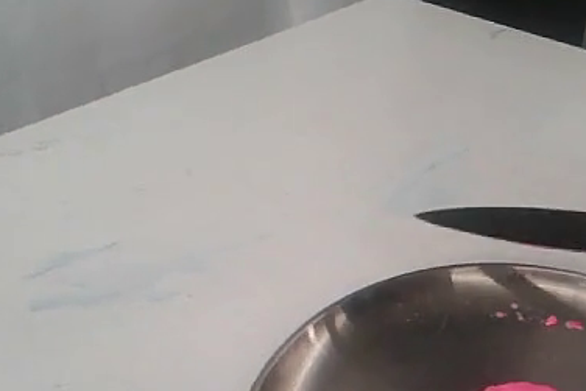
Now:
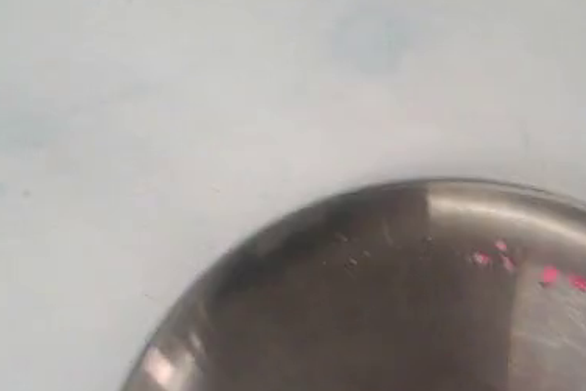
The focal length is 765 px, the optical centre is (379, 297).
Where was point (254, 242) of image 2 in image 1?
[336, 304]
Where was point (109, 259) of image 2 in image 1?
[243, 326]
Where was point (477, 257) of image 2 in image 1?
[498, 314]
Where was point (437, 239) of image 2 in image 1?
[466, 303]
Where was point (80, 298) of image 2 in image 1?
[225, 348]
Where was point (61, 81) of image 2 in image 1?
[211, 234]
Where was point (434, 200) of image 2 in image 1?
[461, 279]
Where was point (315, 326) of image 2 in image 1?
[381, 355]
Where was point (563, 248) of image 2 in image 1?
[560, 303]
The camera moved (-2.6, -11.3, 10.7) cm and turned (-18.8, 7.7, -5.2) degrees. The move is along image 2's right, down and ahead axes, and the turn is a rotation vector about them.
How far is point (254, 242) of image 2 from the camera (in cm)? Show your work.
Same point in image 1: (336, 304)
Lens distortion: small
With the camera's turn undone = (336, 304) rotated by (18.8, -7.7, 5.2) degrees = (237, 33)
Parallax in y = 33 − 242 = -209 px
Pixels from centre = 33 − 297 = -264 px
Depth = (focal length × move down − pixels from centre × move ahead) / parallax = (765 × (-11.3) − (-264) × 10.7) / (-209) = (-8644.5 − (-2824.8)) / (-209) = -5819.7 / (-209) = 27.8 cm
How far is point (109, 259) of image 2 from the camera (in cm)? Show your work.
Same point in image 1: (243, 326)
Lens distortion: small
With the camera's turn undone = (243, 326) rotated by (18.8, -7.7, 5.2) degrees = (134, 46)
Parallax in y = 46 − 259 = -213 px
Pixels from centre = 46 − 297 = -251 px
Depth = (focal length × move down − pixels from centre × move ahead) / parallax = (765 × (-11.3) − (-251) × 10.7) / (-213) = (-8644.5 − (-2685.7)) / (-213) = -5958.8 / (-213) = 28.0 cm
